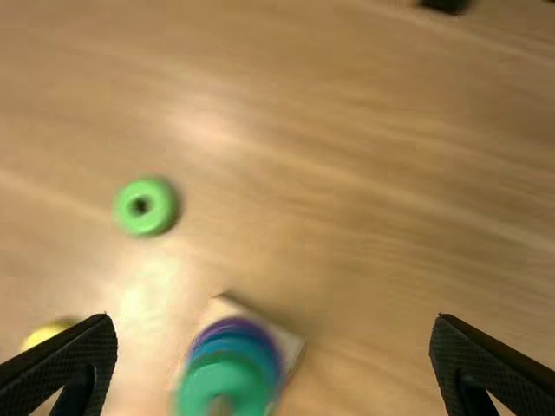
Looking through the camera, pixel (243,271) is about 0.304 metres away.
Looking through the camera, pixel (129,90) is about 0.327 metres away.
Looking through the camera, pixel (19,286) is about 0.307 metres away.
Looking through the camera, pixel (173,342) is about 0.297 metres away.
